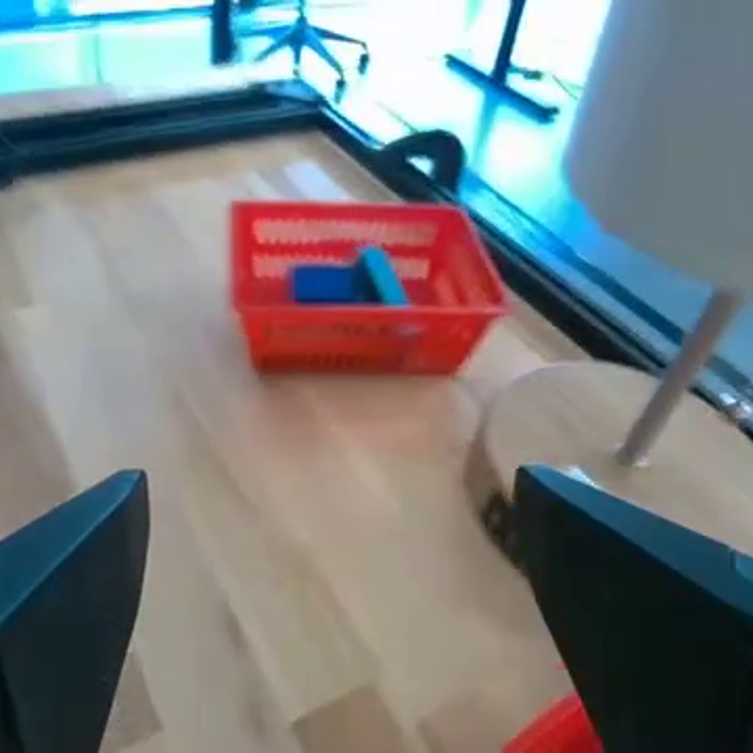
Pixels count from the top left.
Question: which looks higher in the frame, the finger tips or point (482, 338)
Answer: point (482, 338)

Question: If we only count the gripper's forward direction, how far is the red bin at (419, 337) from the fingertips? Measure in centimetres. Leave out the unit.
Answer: 26.8

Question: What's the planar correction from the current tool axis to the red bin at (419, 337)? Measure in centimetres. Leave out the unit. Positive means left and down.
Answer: -6.6, 5.7

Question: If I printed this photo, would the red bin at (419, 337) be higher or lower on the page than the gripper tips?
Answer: higher

